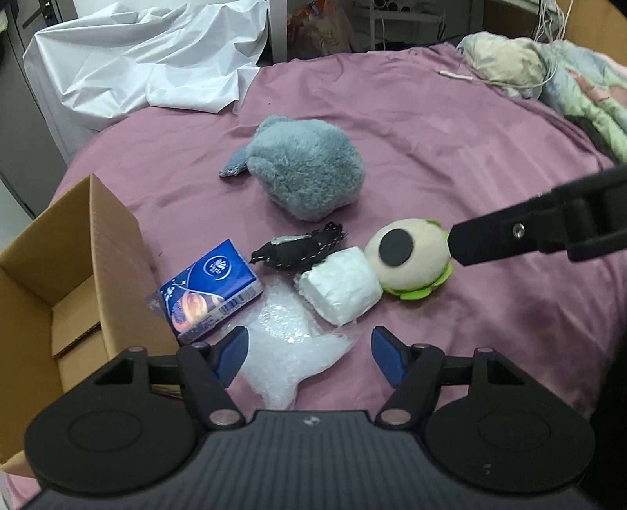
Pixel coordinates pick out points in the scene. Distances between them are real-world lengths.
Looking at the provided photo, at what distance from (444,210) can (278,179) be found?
0.138m

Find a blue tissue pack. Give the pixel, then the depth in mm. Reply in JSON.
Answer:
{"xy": [212, 290], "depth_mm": 195}

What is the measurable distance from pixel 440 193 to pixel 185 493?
0.262m

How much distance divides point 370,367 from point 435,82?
485mm

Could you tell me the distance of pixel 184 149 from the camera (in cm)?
34.8

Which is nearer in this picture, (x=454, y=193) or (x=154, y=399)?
(x=154, y=399)

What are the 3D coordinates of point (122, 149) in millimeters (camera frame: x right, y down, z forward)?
(-317, -191, 392)

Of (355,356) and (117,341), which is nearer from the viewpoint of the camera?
(117,341)

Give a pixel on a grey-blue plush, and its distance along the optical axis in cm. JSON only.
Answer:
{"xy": [304, 175], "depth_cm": 18.9}

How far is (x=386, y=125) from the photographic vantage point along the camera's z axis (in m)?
0.292

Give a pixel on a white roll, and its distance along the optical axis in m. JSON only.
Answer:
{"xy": [341, 288], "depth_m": 0.168}

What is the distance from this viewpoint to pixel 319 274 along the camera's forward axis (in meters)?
0.174

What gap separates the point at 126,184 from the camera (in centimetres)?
33.0

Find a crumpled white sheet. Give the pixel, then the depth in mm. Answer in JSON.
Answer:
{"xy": [153, 67], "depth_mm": 496}

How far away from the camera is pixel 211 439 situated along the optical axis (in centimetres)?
5.1

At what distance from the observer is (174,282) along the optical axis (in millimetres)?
208

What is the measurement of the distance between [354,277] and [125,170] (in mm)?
376

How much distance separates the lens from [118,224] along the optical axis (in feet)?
0.641

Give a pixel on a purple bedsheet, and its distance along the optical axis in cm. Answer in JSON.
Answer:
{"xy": [451, 130], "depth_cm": 30.2}

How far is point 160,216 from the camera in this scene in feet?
0.904

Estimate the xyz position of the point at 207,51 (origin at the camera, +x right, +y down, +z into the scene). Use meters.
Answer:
(-0.241, -0.493, 0.519)

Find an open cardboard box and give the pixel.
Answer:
(59, 283)

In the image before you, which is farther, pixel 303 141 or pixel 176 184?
pixel 176 184
